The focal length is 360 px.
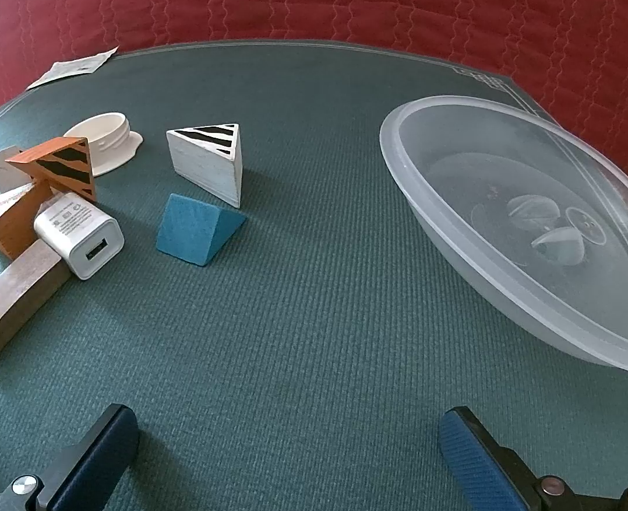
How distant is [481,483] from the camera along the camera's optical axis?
0.070 meters

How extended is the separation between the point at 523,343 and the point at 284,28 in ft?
1.834

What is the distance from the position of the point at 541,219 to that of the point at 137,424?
9.08 inches

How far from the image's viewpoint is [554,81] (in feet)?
1.623

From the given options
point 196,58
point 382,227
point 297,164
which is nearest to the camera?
point 382,227

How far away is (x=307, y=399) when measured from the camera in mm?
108

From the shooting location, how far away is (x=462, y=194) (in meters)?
0.194

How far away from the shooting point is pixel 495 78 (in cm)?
44.2

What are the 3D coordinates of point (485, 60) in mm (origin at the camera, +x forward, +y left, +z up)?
(500, -296, 342)

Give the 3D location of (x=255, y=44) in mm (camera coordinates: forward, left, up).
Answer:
(440, 75, 302)

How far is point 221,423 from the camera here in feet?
0.328

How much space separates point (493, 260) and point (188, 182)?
0.515 ft

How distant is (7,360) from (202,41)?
0.525 m

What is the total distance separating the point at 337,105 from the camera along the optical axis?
0.278 meters

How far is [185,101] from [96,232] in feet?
0.636

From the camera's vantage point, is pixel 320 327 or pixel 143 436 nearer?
pixel 143 436

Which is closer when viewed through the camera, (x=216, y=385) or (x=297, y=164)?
(x=216, y=385)

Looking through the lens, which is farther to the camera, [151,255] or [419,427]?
[151,255]

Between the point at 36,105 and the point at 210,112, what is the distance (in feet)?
0.962

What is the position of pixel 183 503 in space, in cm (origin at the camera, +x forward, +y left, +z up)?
(8.1, 3.7, -7.1)

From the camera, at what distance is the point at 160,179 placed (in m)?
0.191

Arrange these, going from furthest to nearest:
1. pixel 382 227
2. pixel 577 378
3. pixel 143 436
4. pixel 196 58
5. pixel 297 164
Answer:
pixel 196 58 > pixel 297 164 > pixel 382 227 > pixel 577 378 > pixel 143 436

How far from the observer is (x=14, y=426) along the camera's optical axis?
8.6 centimetres
